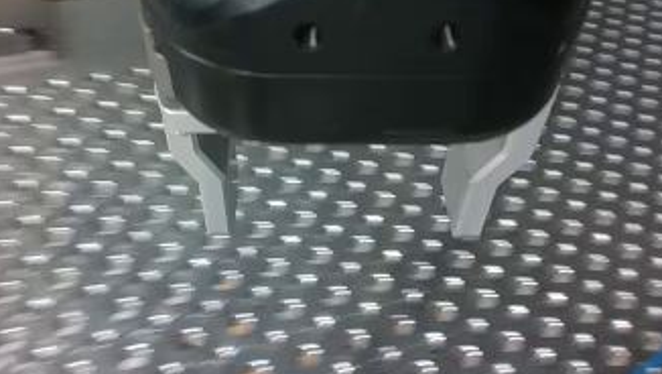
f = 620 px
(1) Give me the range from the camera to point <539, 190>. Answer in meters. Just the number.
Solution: 0.307
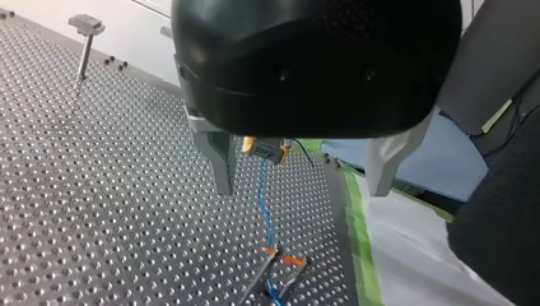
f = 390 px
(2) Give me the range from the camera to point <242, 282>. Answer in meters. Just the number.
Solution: 0.471
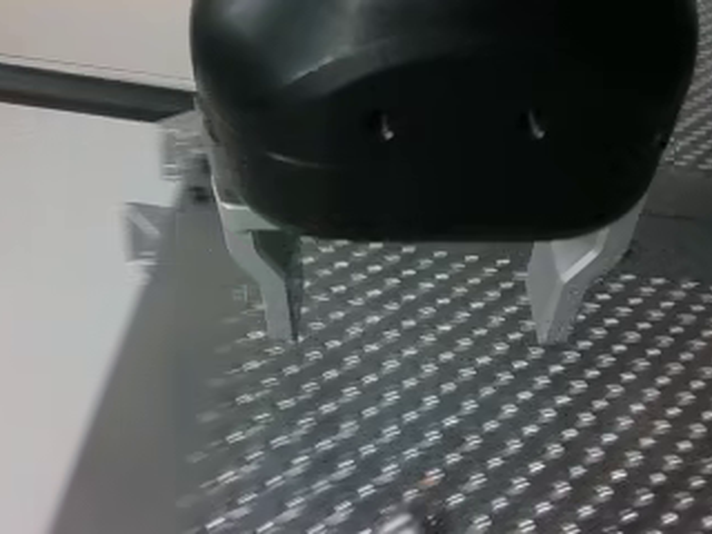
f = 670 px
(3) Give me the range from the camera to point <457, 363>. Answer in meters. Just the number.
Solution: 0.351
